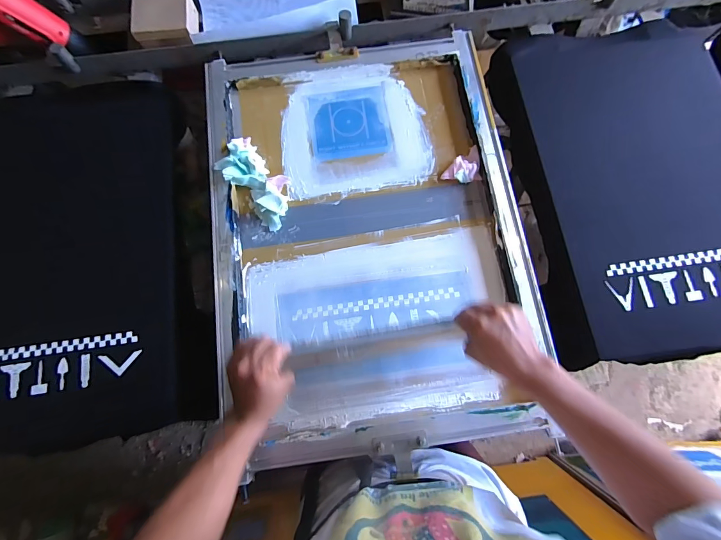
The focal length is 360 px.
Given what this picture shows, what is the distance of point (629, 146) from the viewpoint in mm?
723

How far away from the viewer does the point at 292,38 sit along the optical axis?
2.465 ft

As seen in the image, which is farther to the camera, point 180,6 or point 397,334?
point 180,6

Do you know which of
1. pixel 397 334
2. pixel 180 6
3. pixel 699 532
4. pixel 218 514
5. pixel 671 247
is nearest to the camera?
pixel 699 532

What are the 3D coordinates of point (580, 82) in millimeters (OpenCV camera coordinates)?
(466, -396, 763)

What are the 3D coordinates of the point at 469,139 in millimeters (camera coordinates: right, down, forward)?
(210, -251, 694)

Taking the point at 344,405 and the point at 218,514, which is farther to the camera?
the point at 344,405

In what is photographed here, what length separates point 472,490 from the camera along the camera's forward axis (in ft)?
1.406

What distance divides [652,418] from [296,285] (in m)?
1.678

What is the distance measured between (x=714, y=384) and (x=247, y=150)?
6.673 feet

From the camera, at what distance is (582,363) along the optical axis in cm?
64.0

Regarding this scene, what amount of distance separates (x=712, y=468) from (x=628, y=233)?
112.7 centimetres

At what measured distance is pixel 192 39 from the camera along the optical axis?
28.48 inches

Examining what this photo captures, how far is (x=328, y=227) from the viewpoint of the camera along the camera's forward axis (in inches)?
26.39

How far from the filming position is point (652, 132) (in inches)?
28.47

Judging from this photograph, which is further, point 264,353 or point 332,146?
point 332,146

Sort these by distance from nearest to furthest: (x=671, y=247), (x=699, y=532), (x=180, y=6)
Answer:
(x=699, y=532) → (x=671, y=247) → (x=180, y=6)

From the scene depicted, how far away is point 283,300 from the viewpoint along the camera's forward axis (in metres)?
0.625

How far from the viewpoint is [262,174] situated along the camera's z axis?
678mm

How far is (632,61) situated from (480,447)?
137.3cm

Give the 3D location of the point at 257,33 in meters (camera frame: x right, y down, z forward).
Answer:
(-0.212, -0.485, 0.739)

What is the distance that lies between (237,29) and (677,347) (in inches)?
40.53

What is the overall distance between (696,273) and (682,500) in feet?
1.478
